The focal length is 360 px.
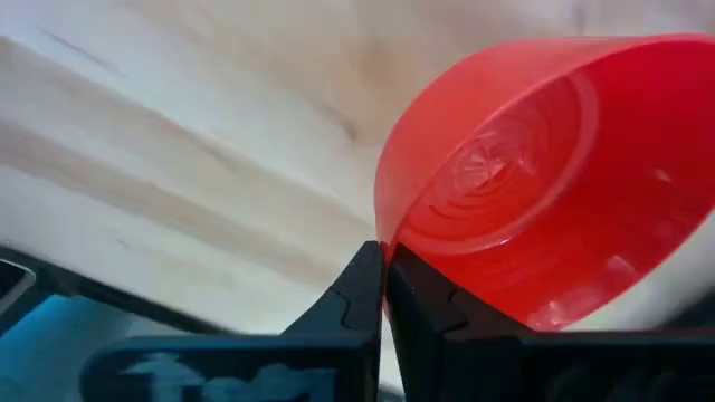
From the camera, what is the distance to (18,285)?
8.67 inches

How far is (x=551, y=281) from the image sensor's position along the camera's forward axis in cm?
14.5

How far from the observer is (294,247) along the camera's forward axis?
0.234 meters

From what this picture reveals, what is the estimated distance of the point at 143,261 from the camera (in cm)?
24.4

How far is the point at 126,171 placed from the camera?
0.209 meters

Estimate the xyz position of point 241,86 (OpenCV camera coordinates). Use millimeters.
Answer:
(-57, -57, 183)

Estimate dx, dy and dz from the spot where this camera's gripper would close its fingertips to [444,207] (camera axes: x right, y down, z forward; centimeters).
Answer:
(2.4, -1.6, 3.3)

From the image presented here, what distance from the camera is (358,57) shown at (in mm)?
174

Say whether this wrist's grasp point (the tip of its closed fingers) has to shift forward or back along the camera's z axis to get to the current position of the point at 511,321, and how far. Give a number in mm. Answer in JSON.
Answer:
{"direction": "back", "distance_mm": 45}

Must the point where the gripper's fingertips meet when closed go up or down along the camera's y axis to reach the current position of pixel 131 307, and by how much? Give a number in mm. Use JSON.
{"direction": "down", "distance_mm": 61}

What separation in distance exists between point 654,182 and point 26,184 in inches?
12.39

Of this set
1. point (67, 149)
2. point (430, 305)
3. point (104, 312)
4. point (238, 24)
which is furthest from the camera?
point (104, 312)

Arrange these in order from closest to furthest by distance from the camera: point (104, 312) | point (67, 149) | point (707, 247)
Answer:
point (67, 149) → point (707, 247) → point (104, 312)

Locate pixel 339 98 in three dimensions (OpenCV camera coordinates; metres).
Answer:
(-0.008, -0.051, 0.185)

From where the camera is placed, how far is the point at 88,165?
20.8 centimetres

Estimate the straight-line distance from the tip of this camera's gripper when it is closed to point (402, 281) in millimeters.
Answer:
26

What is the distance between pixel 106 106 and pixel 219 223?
0.285ft

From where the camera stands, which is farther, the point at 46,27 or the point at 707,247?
the point at 707,247

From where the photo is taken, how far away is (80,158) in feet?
0.673

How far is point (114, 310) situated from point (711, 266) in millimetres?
409

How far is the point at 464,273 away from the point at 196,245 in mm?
171

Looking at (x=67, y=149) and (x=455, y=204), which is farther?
(x=67, y=149)

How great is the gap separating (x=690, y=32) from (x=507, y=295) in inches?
5.93

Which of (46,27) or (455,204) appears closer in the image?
(455,204)

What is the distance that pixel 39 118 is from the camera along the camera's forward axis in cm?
19.4

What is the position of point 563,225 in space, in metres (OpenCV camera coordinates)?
(0.085, 0.010, 0.148)

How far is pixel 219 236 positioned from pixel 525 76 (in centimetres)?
20.2
